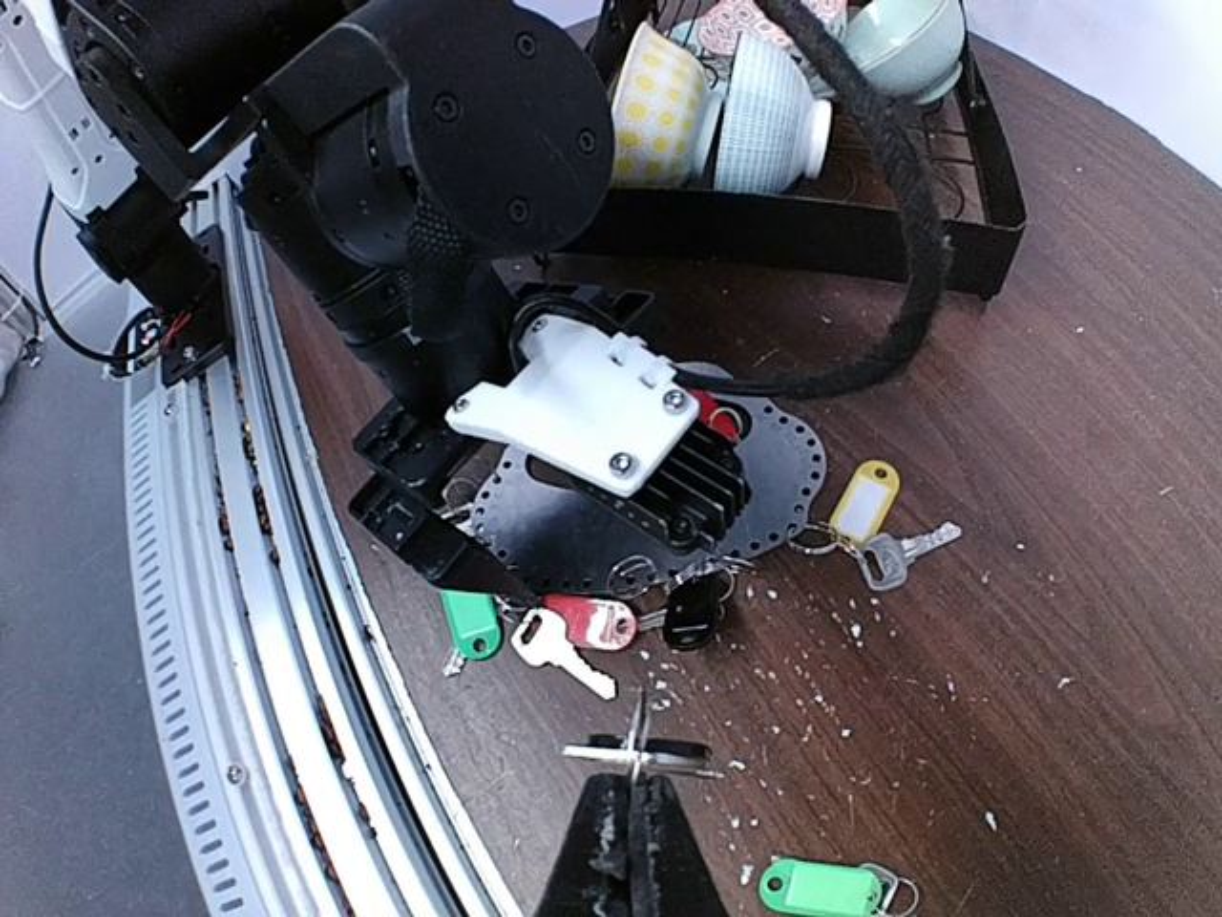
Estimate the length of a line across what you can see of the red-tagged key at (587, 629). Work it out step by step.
Physical size ≈ 2.2 cm
Edge pixels: (586, 648), (591, 599)
Size in the image = sqrt((591 - 586)^2 + (648 - 599)^2) = 49 px
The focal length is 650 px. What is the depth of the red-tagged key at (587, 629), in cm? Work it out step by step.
Distance = focal length * physical size / size in the image = 650 * 2.2 / 49 = 29.2 cm
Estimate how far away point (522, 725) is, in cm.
26.2
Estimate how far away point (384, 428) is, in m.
0.24
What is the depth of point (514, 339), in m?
0.21
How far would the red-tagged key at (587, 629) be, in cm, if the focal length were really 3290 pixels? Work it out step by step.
Distance = focal length * physical size / size in the image = 3290 * 2.2 / 49 = 147.7 cm
